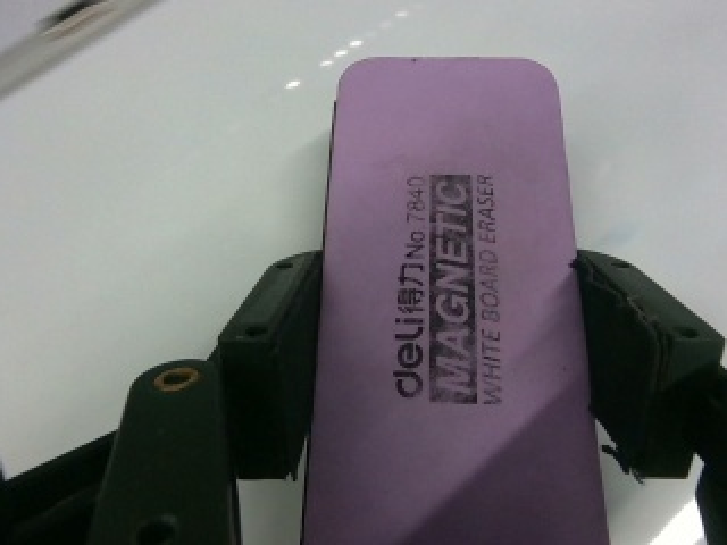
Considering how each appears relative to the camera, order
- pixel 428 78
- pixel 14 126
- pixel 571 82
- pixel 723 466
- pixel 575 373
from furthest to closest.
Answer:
pixel 14 126 → pixel 571 82 → pixel 428 78 → pixel 575 373 → pixel 723 466

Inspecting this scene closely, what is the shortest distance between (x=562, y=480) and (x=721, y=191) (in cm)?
9.8

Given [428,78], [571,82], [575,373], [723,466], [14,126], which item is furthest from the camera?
[14,126]

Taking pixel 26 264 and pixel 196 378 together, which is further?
pixel 26 264

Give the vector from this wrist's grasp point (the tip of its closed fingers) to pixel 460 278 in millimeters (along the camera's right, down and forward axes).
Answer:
(-1, -7, -26)

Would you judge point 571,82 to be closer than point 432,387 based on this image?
No

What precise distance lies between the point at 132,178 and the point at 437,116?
0.327 ft

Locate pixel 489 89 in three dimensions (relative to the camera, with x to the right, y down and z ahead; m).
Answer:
(0.026, -0.037, 0.099)

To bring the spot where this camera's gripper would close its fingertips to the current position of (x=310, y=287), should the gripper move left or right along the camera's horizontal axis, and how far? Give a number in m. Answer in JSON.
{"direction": "left", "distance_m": 0.027}

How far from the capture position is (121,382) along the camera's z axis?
0.130 m

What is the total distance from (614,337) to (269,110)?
0.398 ft

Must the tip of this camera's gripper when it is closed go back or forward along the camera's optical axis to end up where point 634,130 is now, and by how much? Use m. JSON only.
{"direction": "forward", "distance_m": 0.022}

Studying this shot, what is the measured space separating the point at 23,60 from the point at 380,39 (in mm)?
122

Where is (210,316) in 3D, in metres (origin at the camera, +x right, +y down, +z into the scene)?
(-0.040, 0.012, 0.133)

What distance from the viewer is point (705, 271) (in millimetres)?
118

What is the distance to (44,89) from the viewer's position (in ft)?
0.557

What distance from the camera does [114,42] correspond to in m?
0.173

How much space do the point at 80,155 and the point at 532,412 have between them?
15.2cm

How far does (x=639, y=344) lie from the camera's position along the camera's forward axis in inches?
2.62

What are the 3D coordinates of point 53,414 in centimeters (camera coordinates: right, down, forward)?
(-7.8, 3.6, 13.0)

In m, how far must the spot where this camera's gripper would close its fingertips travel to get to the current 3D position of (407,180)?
0.033

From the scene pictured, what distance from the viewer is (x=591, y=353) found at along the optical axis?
8.0cm

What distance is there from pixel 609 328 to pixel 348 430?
0.147 ft

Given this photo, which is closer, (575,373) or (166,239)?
(575,373)

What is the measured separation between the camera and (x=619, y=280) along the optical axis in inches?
3.02

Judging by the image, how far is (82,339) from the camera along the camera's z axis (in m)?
0.136

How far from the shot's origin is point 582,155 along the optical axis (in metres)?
0.134
